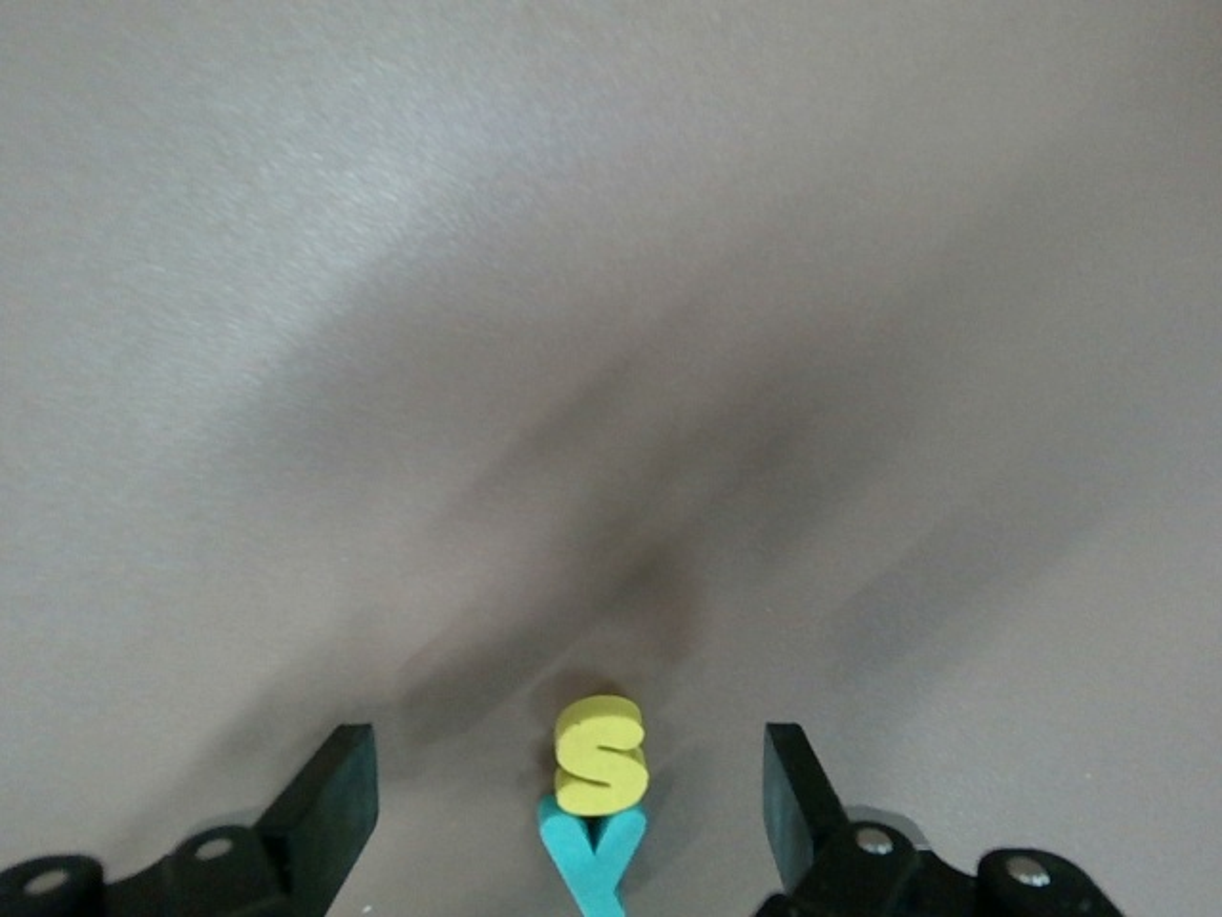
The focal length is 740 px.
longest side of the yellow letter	1 inch
